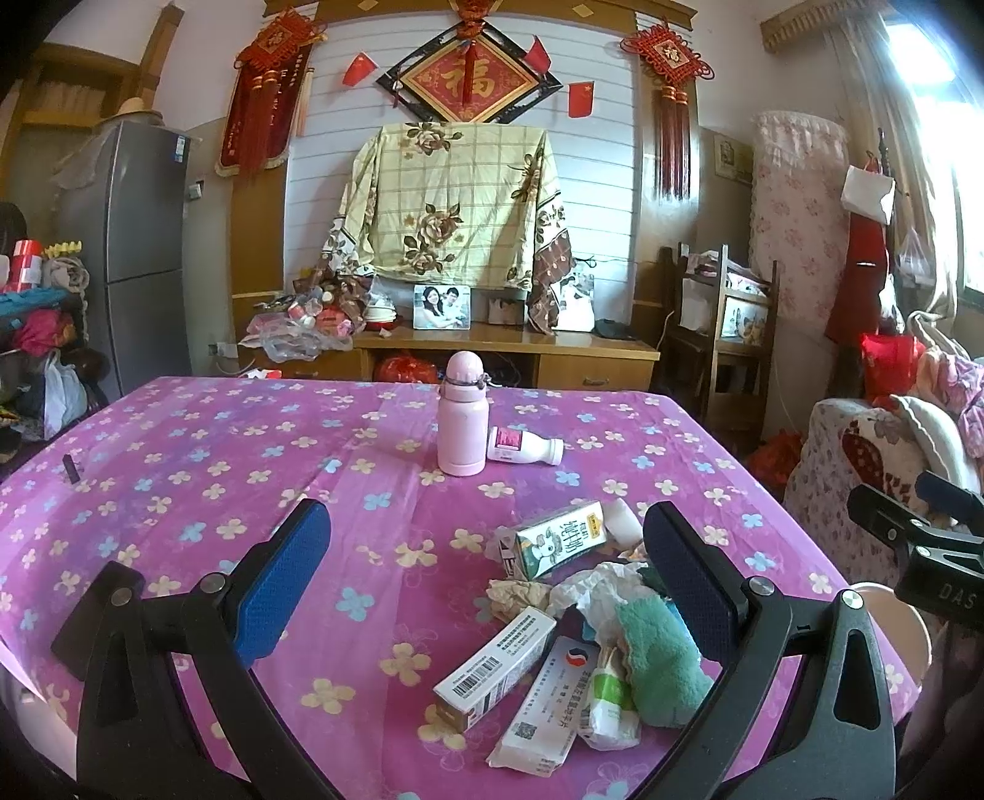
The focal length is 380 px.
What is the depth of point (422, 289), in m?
1.605
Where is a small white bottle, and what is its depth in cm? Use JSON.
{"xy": [526, 446], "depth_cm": 54.1}
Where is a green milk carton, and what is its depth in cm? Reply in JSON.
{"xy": [559, 543], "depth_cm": 33.6}
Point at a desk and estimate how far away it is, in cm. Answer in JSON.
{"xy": [186, 443], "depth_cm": 52.5}
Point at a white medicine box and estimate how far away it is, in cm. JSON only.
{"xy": [494, 673], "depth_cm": 20.4}
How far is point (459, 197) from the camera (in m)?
1.458
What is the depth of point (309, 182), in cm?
147.7
